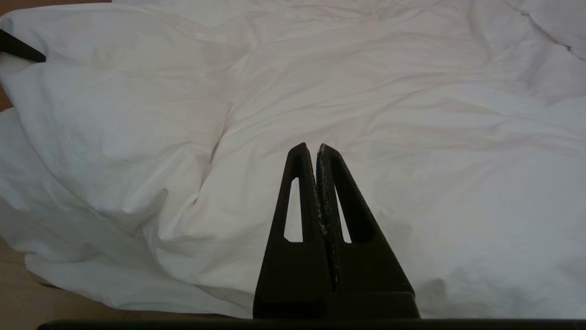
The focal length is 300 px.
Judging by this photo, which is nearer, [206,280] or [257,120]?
[206,280]

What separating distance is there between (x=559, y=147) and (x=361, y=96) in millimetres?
292

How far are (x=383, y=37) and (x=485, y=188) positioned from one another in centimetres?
52.4

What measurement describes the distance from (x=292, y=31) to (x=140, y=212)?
577 millimetres

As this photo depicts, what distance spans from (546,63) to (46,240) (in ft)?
3.618

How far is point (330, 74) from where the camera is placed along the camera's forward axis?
57.8cm

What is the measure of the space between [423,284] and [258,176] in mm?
224

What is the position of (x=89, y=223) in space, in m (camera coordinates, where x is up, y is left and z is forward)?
(-0.095, 0.343, 0.492)

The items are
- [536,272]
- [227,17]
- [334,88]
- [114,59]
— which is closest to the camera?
[536,272]

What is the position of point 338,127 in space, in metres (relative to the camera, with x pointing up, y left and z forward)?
(0.059, -0.068, 0.452)

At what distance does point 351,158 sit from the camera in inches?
15.91

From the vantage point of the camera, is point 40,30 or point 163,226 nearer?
point 163,226

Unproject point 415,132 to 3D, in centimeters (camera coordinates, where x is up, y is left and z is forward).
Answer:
(5.0, -18.1, 43.9)

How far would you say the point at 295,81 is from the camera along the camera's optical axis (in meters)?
0.549

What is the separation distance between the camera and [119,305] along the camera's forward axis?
0.559 m

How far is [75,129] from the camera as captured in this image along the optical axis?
1.196 ft

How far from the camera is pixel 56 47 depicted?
1.369 feet

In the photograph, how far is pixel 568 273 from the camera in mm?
333

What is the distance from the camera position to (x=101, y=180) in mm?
361

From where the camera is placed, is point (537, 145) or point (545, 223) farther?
point (537, 145)

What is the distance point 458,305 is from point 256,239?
0.238m

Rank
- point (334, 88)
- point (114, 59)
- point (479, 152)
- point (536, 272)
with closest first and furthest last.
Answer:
point (536, 272) → point (479, 152) → point (114, 59) → point (334, 88)

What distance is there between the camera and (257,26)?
2.331 ft
